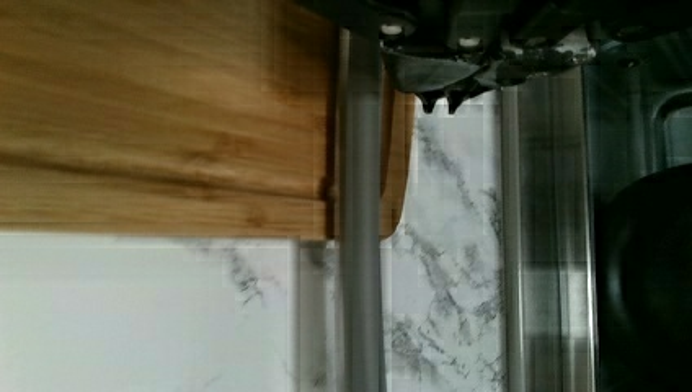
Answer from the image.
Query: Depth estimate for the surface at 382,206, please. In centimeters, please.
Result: Estimated at 21.2 centimeters.
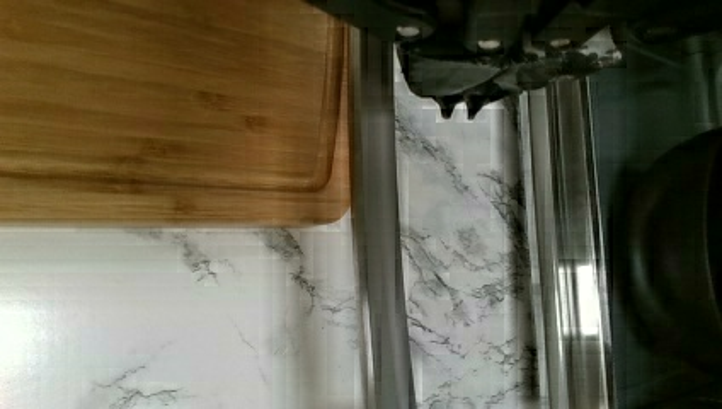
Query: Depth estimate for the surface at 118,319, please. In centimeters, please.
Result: Estimated at 20.7 centimeters.
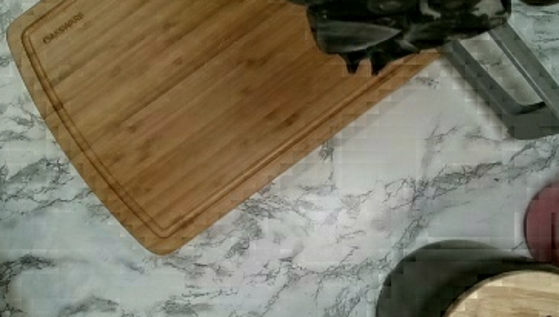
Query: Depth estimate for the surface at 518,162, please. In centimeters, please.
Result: Estimated at 47.6 centimeters.
